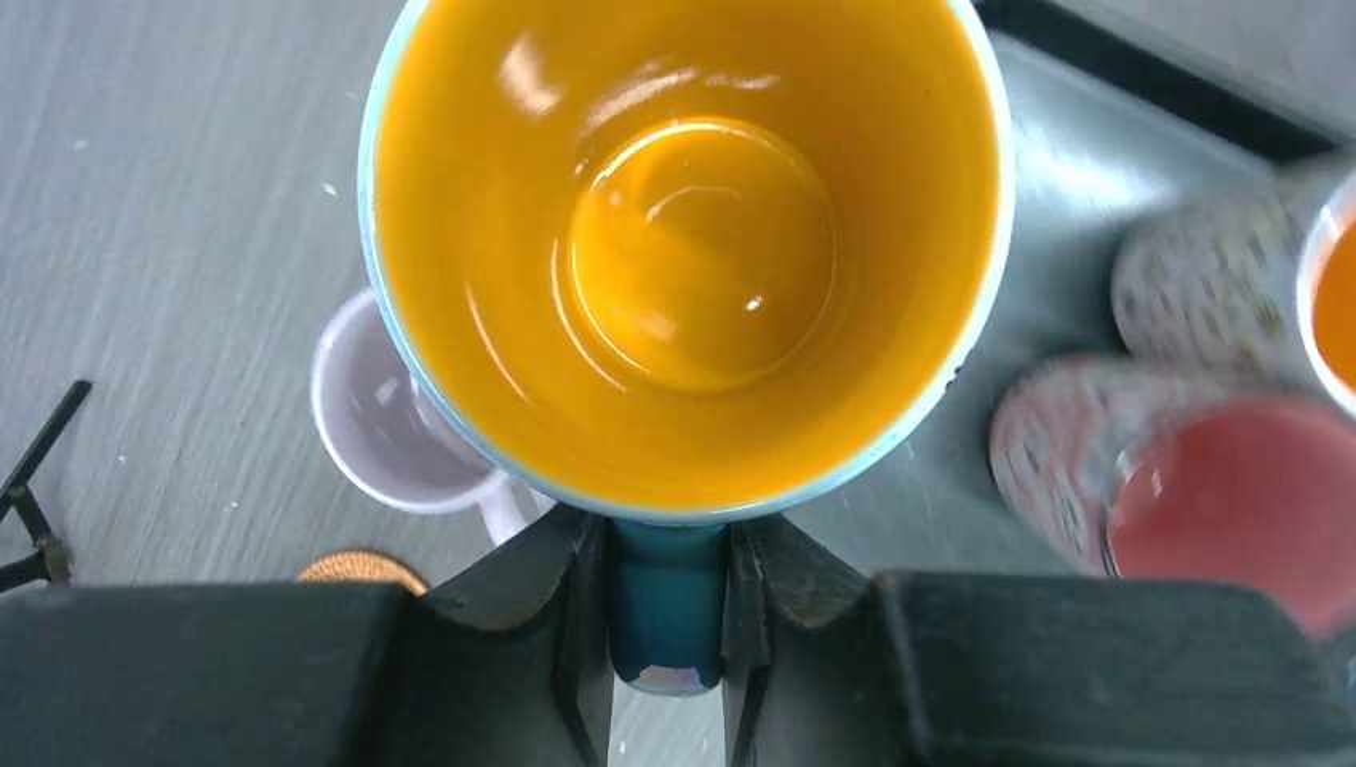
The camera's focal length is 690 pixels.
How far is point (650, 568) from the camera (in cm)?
10.9
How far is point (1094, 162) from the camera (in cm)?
31.0
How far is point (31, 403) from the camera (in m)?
0.392
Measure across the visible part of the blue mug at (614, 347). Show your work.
Physical size: about 7.3 cm
Opposite edges: (397, 347), (971, 347)
Size in pixels = 971 - 397 = 574 px
